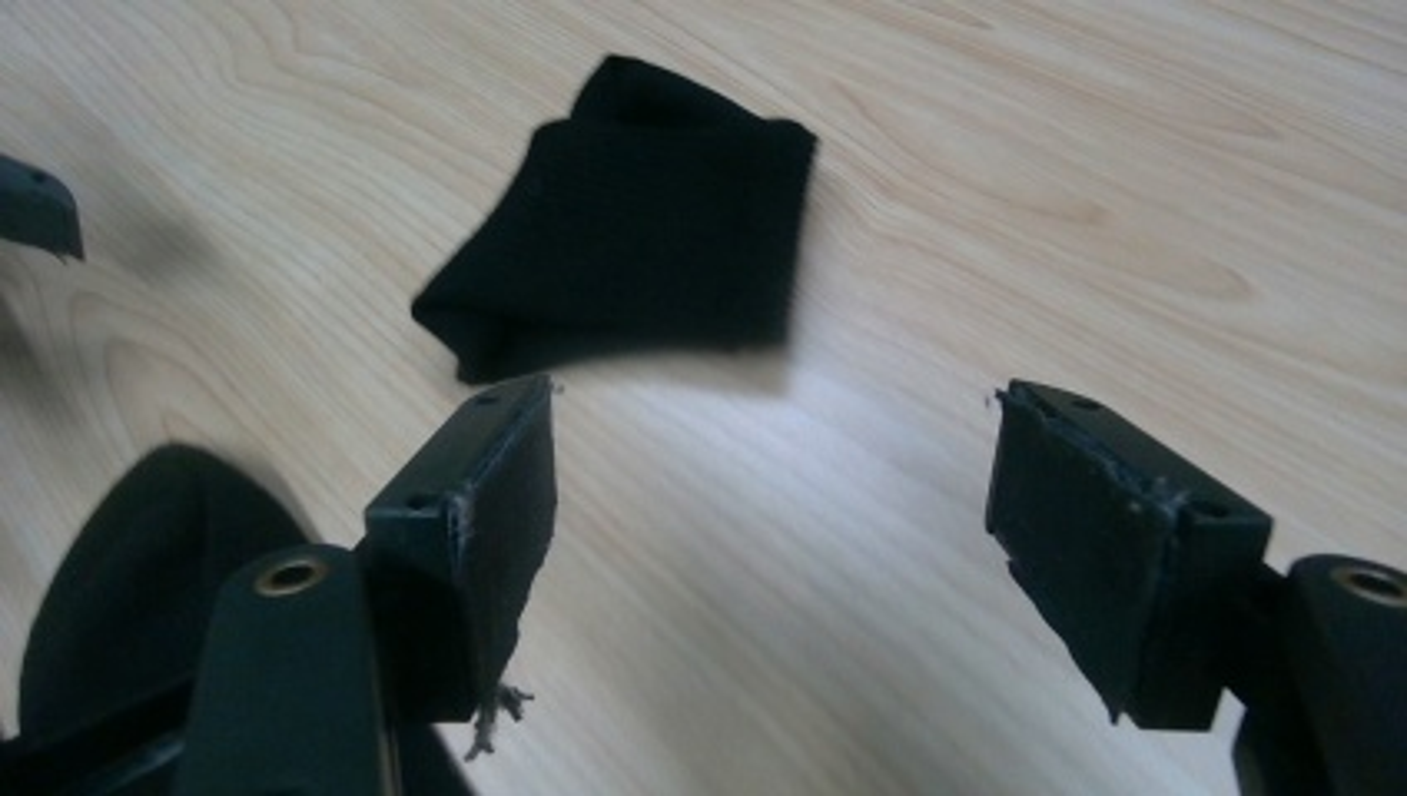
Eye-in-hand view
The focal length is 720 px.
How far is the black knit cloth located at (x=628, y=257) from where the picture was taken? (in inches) 7.7
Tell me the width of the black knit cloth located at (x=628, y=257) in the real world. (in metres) 0.088
